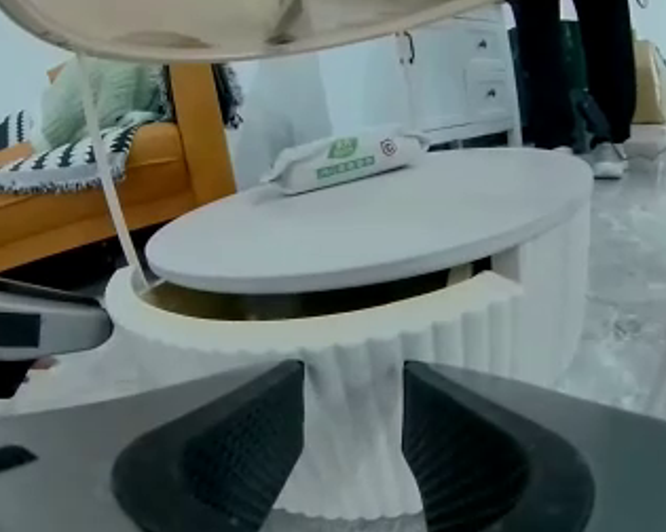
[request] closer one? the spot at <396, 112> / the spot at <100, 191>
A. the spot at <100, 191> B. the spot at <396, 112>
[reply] A
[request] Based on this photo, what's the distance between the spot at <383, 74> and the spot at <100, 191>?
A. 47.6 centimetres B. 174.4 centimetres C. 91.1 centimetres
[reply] C
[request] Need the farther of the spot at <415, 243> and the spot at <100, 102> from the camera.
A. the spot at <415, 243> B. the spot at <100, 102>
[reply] B
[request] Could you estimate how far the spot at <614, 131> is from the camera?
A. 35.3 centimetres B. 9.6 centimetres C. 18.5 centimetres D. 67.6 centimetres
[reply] D
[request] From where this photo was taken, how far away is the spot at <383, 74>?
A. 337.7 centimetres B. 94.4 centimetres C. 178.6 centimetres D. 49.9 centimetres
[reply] B
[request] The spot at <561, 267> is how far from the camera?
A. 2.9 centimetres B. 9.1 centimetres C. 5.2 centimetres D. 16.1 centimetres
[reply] D
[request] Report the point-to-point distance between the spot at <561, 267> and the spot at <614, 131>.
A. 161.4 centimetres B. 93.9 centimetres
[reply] B
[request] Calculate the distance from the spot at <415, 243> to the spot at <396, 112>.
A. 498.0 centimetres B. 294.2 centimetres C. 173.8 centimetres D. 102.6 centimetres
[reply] D
